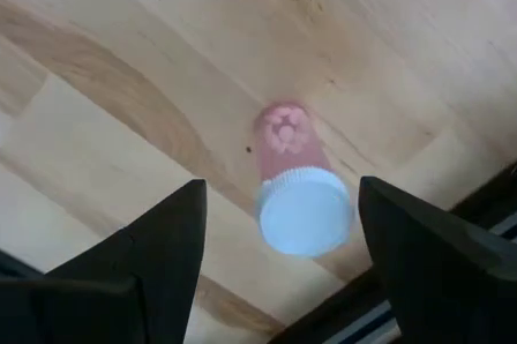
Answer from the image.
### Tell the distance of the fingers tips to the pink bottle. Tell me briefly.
Around 0.7 centimeters to the pink bottle.

